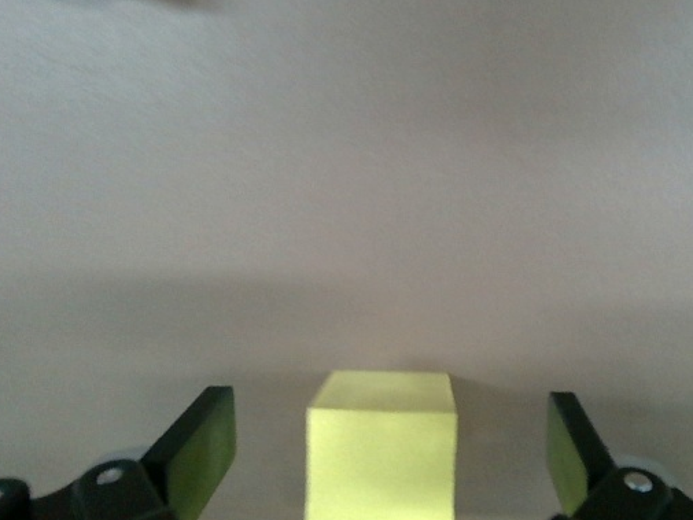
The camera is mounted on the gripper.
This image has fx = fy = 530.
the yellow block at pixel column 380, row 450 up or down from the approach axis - down
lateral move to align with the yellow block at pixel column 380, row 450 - left 0.008 metres
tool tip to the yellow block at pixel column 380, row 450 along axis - 0.044 metres
